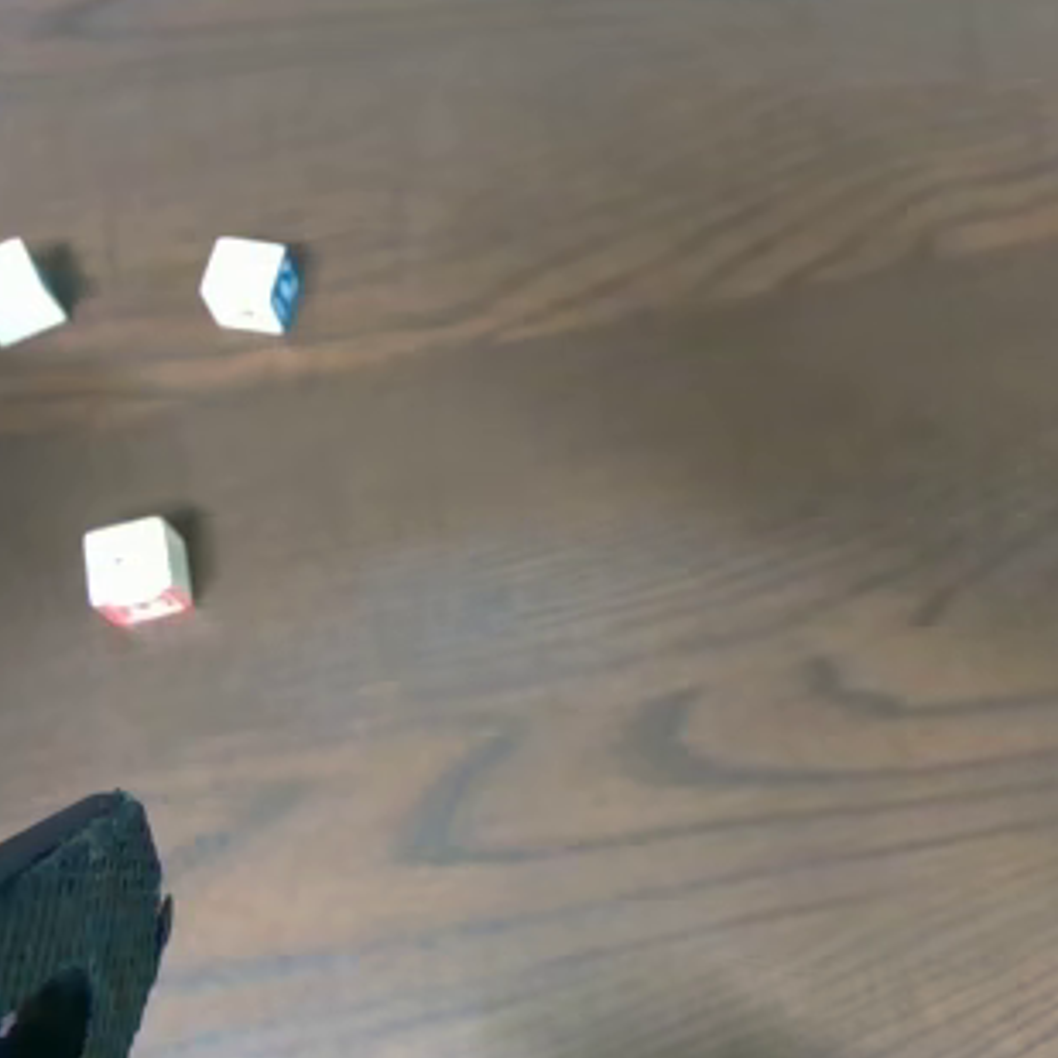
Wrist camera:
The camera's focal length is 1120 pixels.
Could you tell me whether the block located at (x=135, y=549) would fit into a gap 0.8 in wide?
no
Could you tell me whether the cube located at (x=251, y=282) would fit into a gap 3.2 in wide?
yes
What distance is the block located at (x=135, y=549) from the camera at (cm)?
43.6 cm
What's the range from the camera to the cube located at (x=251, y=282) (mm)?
492 mm
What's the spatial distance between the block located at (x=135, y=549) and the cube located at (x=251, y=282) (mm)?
130 mm
